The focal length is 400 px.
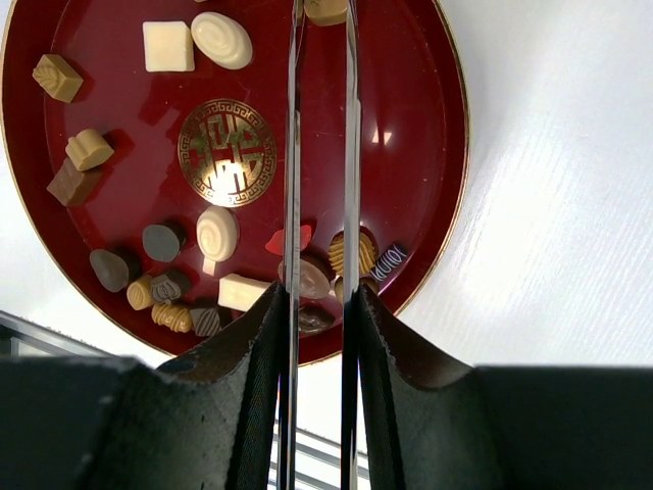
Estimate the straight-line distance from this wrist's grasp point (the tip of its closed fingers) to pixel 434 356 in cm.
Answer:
7.3

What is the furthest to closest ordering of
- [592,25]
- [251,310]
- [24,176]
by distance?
[24,176] > [592,25] > [251,310]

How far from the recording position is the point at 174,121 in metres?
0.263

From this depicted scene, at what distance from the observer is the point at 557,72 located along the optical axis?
21.7 cm

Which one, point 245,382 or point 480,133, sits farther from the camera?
point 480,133

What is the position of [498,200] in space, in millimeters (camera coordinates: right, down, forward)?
(103, -27, 242)

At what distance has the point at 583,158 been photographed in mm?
226

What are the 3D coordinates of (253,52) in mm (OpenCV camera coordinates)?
(-45, -116, 241)

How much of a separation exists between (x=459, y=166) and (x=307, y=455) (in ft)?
0.849

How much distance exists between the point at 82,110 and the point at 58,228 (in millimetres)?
87

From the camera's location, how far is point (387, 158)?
24.4cm

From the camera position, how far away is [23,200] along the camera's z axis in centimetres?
27.5

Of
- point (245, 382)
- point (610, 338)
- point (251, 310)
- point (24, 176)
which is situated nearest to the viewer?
point (245, 382)

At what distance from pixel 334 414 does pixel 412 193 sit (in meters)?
0.183

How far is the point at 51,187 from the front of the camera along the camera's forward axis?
27.9 cm

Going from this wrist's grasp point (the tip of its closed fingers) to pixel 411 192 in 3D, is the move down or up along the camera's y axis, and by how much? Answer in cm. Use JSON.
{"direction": "up", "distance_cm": 5.0}

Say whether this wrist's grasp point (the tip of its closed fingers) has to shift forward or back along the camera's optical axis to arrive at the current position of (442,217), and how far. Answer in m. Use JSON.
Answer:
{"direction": "forward", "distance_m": 0.086}

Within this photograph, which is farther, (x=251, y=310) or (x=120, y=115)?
(x=120, y=115)

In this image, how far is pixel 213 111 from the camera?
25.6 centimetres

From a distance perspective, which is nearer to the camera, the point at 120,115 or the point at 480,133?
the point at 480,133

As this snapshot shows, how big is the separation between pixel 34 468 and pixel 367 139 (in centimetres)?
23.3

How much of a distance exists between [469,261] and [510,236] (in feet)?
0.095

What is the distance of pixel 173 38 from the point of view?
0.231 meters

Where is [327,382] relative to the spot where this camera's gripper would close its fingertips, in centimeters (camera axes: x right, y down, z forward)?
(0.2, 8.7, 15.4)

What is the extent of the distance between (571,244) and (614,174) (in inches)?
1.80

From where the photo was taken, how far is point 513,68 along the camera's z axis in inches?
8.67

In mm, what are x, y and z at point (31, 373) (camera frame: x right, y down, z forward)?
(-25, 11, 34)
